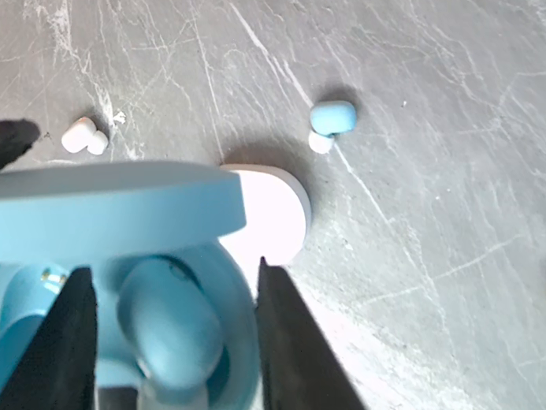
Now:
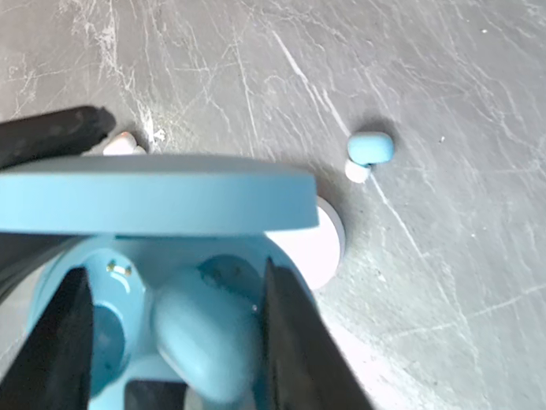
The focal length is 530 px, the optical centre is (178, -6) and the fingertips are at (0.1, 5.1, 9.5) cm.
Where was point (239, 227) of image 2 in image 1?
[171, 240]
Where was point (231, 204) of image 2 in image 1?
[159, 218]
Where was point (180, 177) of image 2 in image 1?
[104, 194]
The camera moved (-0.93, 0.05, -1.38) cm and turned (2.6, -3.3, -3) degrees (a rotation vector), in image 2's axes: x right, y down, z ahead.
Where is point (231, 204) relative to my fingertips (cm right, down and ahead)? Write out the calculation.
Same point in image 1: (159, 218)
Lens distortion: small
With the camera's turn undone = (159, 218) rotated by (-2.6, 3.3, 3) degrees = (177, 246)
Parallax in x = 177 - 231 = -54 px
Pixels from centre = 177 - 178 = -1 px
Depth = (focal length * move right - pixels from centre * move ahead) / parallax = (530 * (-0.93) - (-1) * (-1.38)) / (-54) = (-492.9 - 1.38) / (-54) = -494.28 / (-54) = 9.2 cm
Right of the camera ≈ 0.9 cm
Down from the camera ≈ 3.4 cm
Offset = (right, down, depth) - fingertips = (0.9, 3.4, 9.2) - (0.1, 5.1, 9.5) = (0.8, -1.7, -0.3) cm
Between the fingers? maybe
